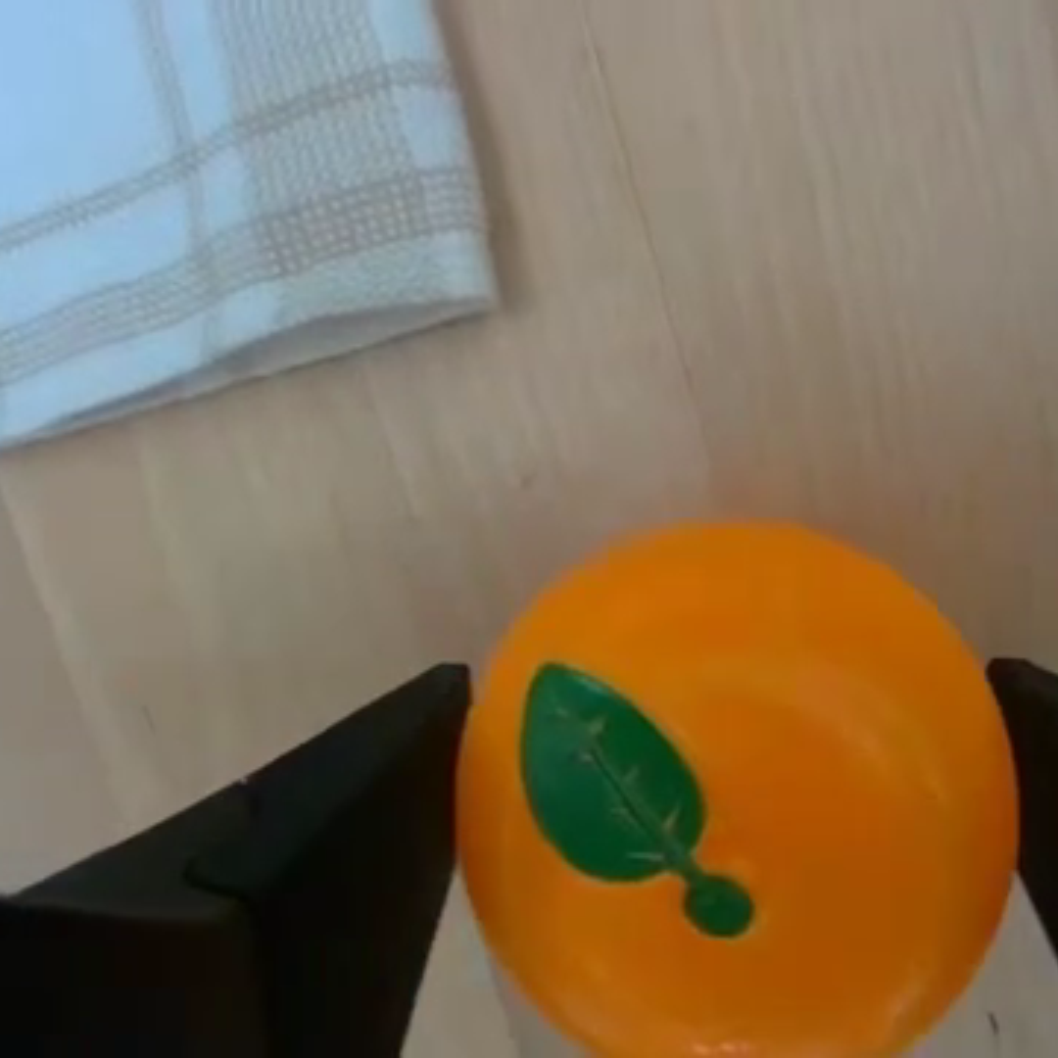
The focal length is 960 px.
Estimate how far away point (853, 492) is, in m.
0.106
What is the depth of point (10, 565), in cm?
12.4
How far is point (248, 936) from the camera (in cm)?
5.6
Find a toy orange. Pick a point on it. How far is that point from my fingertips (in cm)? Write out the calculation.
Where the fingertips would meet: pixel (705, 706), depth ≈ 11.0 cm
Toy orange: pixel (742, 833), depth ≈ 7.5 cm
Forward = object depth - fingertip depth = 7.5 - 11.0 = -3.5 cm
Right of the fingertips ≈ 0.0 cm
Down from the fingertips ≈ 0.4 cm
Straight-line distance = √(forward² + right² + down²) = √((-3.5)² + 0.0² + 0.4²) = 3.5 cm
